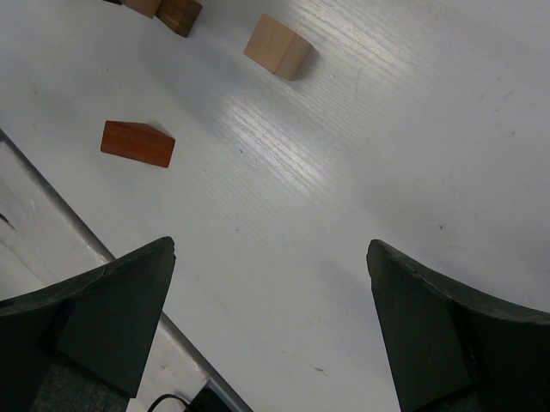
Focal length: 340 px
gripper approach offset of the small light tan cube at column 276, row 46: 14.2 centimeters
